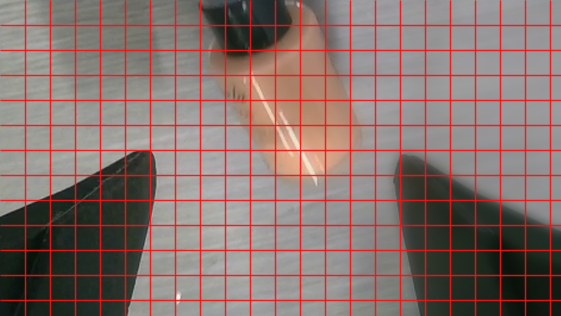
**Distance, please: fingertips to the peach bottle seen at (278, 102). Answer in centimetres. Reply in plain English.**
About 2.0 cm.

